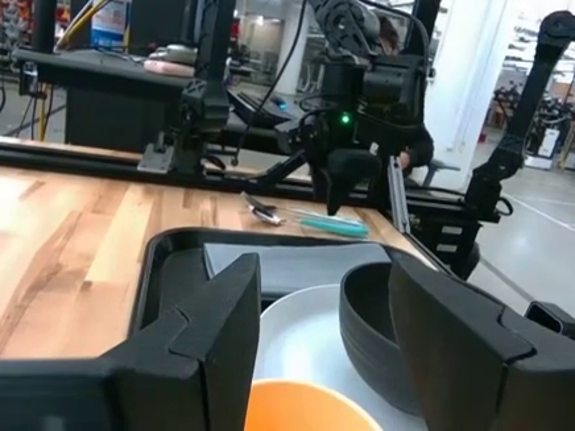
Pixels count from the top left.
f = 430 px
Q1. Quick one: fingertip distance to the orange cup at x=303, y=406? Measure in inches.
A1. About 5.7 inches from the orange cup at x=303, y=406.

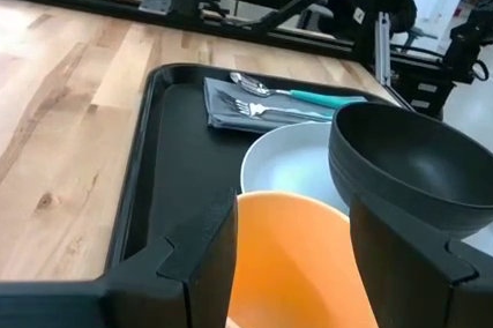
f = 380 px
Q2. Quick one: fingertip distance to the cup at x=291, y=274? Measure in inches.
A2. About 4.9 inches from the cup at x=291, y=274.

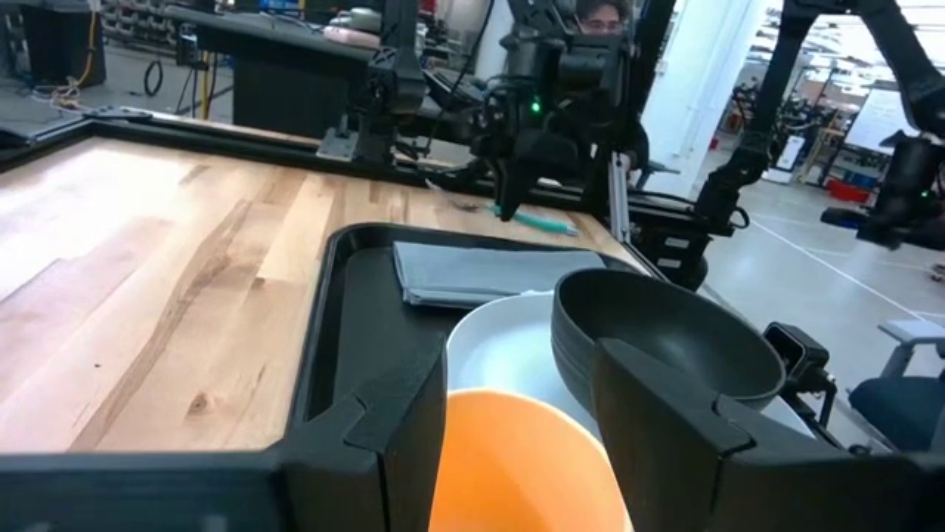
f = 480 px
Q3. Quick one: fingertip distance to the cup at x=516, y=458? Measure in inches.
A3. About 5.0 inches from the cup at x=516, y=458.

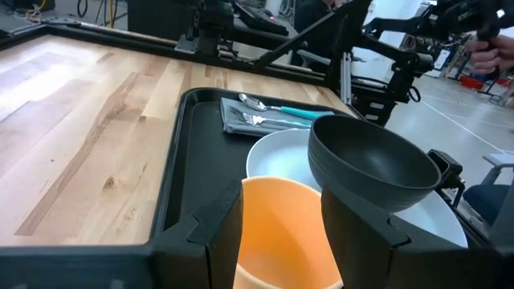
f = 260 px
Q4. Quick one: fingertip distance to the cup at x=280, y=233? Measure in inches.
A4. About 4.7 inches from the cup at x=280, y=233.

